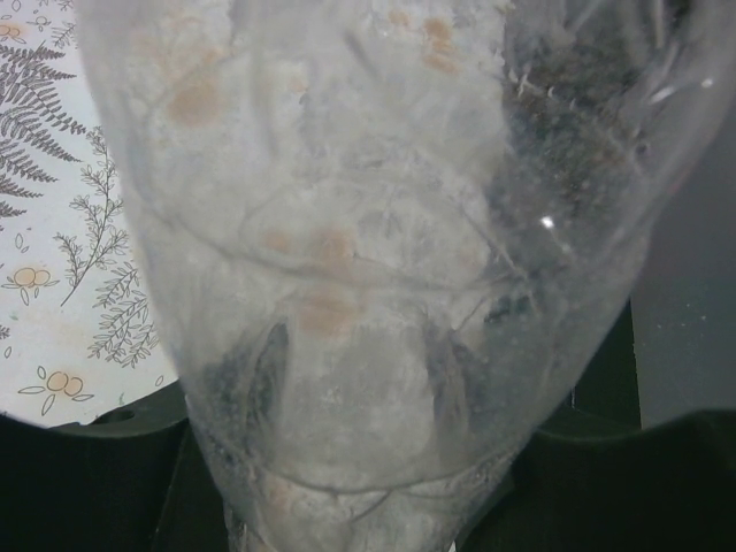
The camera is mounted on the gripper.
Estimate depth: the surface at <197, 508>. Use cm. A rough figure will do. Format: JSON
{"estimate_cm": 7}

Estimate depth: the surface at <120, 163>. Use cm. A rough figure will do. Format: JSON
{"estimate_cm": 28}

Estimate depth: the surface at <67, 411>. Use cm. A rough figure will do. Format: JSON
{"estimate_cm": 22}

